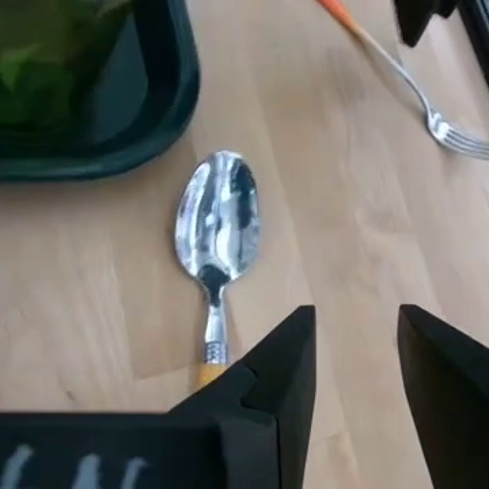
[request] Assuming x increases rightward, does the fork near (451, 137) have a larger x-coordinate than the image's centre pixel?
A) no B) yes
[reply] B) yes
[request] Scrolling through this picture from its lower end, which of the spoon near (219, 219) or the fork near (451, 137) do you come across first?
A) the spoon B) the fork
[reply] A) the spoon
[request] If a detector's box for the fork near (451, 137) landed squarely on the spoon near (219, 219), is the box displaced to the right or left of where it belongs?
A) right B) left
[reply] B) left
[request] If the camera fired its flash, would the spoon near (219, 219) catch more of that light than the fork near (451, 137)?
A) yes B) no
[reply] A) yes
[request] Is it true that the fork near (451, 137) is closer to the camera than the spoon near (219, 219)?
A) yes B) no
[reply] B) no
